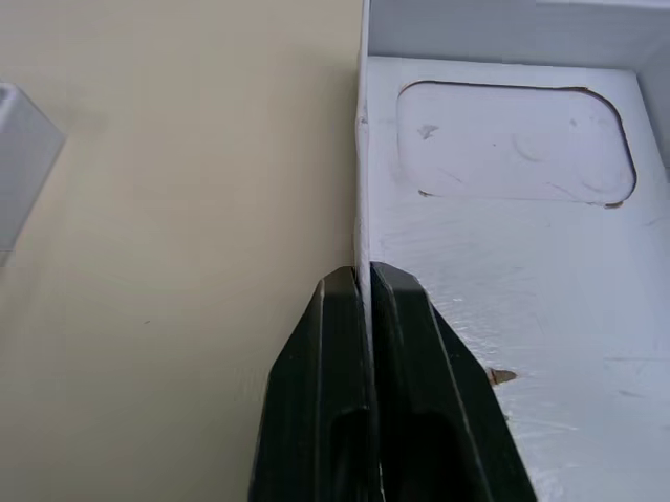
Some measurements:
Input: Which one's nearer, point (267,397) or the lid @ (502,240)? Tell me briefly.
Output: Point (267,397), it seems.
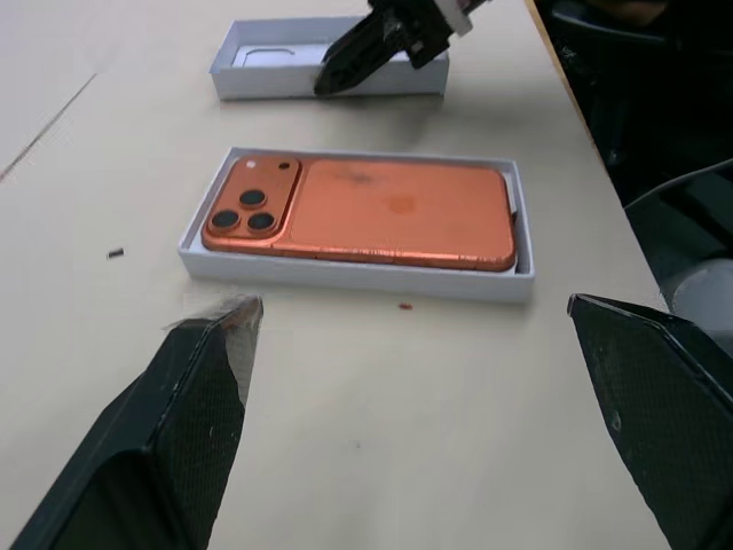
Input: Which one's nearer, point (424,461) or the white box @ (356,276)? Tell me briefly.
Output: Point (424,461), it seems.
